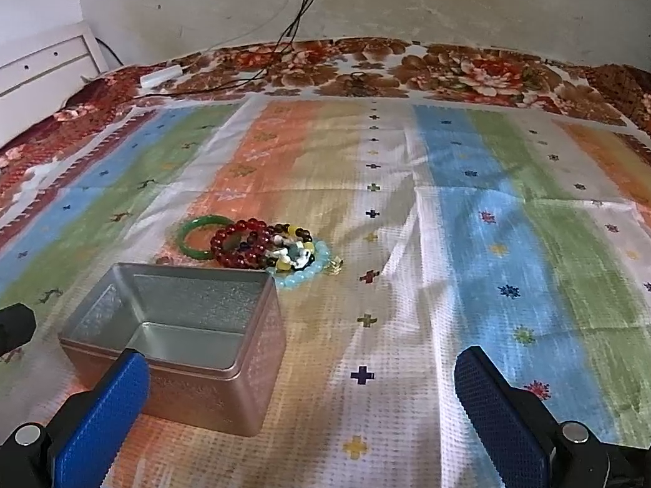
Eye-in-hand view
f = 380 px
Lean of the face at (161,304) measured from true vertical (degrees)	4
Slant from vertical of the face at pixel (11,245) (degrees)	90
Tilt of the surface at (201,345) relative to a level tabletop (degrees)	4
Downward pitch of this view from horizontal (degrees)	37
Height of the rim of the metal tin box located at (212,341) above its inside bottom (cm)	6.7
